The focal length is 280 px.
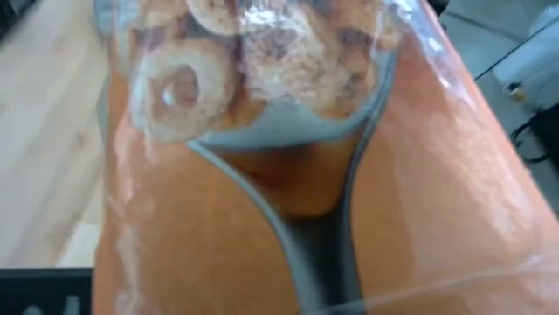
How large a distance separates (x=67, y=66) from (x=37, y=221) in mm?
236

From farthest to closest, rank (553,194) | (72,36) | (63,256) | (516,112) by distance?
1. (516,112)
2. (553,194)
3. (72,36)
4. (63,256)

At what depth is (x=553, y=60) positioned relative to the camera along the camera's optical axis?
6.936 feet

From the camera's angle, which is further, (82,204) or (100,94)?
(100,94)

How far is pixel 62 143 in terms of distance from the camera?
0.353 meters

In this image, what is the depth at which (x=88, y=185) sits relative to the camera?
339 mm

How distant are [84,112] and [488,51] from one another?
130.63 inches

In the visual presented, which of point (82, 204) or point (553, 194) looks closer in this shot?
point (82, 204)

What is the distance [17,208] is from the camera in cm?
30.6

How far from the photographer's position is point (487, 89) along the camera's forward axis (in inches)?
90.81

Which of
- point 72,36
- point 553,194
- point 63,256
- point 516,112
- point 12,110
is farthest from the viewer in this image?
point 516,112

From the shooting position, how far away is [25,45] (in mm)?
407

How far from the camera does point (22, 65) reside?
39.0cm

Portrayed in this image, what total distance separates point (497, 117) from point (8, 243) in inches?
107.66

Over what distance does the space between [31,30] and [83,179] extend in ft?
0.896

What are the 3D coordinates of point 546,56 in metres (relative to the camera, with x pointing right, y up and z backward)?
(2.048, 0.783, -2.119)

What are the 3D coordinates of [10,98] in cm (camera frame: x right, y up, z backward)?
(-34.9, 7.9, -36.3)

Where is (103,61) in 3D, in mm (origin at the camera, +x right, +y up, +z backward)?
(-270, 152, -432)

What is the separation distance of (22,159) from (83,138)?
0.066m

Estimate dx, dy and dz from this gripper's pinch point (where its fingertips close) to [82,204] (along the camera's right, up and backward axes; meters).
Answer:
(-0.239, -0.034, -0.217)

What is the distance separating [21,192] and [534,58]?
3072 mm

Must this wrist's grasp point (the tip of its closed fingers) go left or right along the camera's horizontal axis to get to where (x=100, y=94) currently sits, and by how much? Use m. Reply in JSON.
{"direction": "left", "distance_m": 0.267}

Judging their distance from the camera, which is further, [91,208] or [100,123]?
[100,123]

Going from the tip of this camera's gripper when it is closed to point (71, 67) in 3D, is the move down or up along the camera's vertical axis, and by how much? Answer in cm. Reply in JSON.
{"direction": "up", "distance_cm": 15.4}

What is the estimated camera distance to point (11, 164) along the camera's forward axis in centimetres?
32.5

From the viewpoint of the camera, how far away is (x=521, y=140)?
6.685ft

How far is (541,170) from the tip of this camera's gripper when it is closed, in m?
2.615
